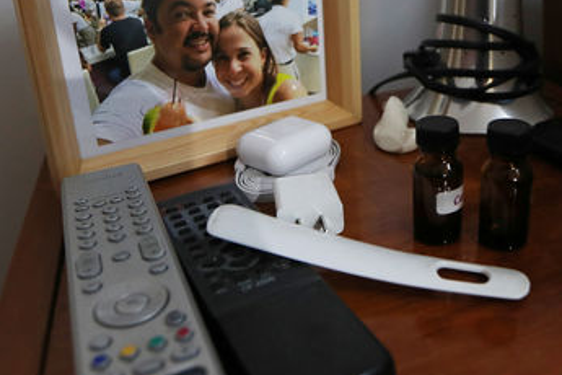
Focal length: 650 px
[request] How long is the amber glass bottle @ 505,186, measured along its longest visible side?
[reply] 7.3 cm
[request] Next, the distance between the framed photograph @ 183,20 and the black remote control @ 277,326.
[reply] 25.9 cm
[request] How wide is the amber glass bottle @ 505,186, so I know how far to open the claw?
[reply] 2.8 cm
